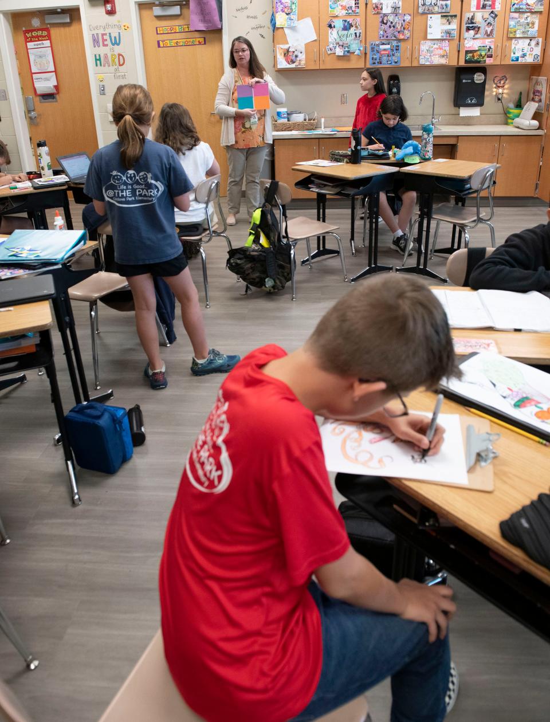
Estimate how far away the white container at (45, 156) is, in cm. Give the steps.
Edge pixels: (40, 140), (47, 177)
Physical span: about 31.4 cm
Apparent span = sqrt((47 - 40)^2 + (177 - 140)^2) = 38 px
Focal length: about 590 px
Distance = focal length * physical span / apparent span = 590 * 31.4 / 38 = 487.5 cm
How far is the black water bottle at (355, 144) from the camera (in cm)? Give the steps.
Edge pixels: (356, 129), (355, 164)
Physical span: about 27.6 cm
Apparent span = sqrt((356 - 355)^2 + (164 - 129)^2) = 35 px
Distance = focal length * physical span / apparent span = 590 * 27.6 / 35 = 465.3 cm
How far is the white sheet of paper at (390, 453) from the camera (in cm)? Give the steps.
Edge pixels: (324, 458), (464, 449)
Physical span: about 28.6 cm
Apparent span = sqrt((464 - 324)^2 + (458 - 449)^2) = 140 px
Distance = focal length * physical span / apparent span = 590 * 28.6 / 140 = 120.5 cm
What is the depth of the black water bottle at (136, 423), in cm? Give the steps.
Edge pixels: (133, 406), (140, 446)
Physical span: about 18.6 cm
Apparent span = sqrt((140 - 133)^2 + (446 - 406)^2) = 41 px
Distance = focal length * physical span / apparent span = 590 * 18.6 / 41 = 267.7 cm
